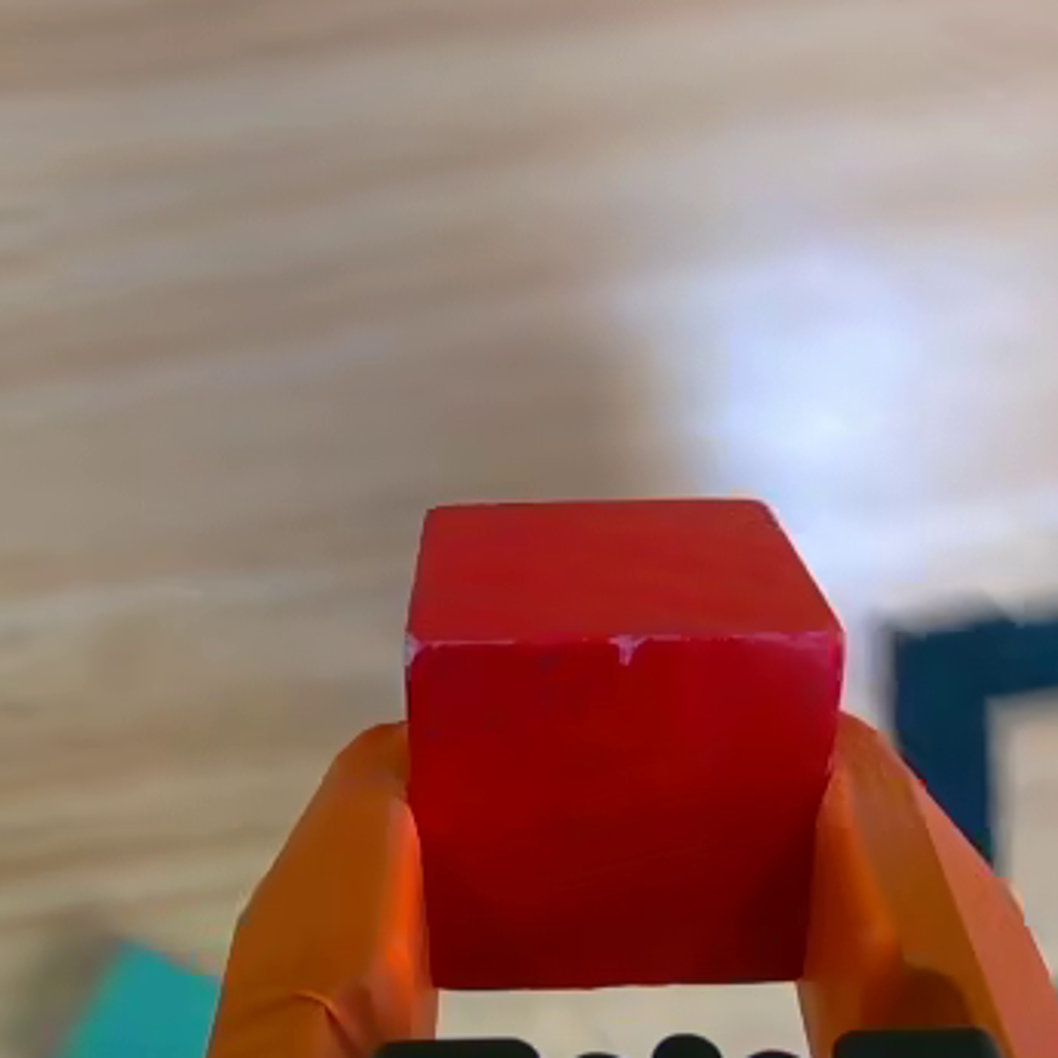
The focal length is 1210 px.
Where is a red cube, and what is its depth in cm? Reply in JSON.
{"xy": [617, 663], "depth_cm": 10.6}
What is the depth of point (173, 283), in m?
0.19
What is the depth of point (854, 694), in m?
0.21
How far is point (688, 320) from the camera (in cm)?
18.9
